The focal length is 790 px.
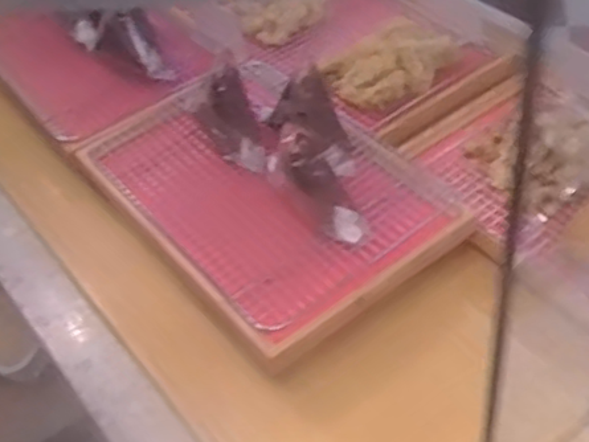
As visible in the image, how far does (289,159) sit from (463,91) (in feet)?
1.082

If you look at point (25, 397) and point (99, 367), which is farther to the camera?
point (25, 397)

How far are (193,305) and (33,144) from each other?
28.7 cm

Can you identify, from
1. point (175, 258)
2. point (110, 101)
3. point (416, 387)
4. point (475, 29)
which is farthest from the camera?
point (475, 29)

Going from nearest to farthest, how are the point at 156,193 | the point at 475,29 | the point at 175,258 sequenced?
the point at 175,258, the point at 156,193, the point at 475,29

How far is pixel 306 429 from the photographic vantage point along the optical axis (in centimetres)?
62.6

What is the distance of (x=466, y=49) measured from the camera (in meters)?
0.944

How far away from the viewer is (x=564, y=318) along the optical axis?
0.678 meters

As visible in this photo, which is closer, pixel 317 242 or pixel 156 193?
pixel 317 242

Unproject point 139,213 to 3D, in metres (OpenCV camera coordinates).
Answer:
(-0.141, -0.007, 0.719)

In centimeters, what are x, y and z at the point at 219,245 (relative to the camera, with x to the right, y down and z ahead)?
(-6.5, 2.1, 68.2)

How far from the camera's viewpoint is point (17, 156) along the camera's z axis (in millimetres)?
851

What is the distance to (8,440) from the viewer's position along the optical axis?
103.8 centimetres

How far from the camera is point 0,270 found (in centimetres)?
80.4

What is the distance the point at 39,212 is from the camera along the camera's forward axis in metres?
0.833

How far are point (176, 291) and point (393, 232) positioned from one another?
197 mm

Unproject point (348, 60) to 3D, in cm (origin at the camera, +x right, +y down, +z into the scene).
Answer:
(5.8, -17.2, 84.3)

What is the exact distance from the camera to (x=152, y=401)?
675mm

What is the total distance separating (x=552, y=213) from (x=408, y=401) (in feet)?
0.722

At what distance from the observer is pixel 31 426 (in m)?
1.046

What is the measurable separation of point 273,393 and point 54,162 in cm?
34.6

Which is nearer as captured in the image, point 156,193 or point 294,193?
point 294,193

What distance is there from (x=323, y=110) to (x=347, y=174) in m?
0.064
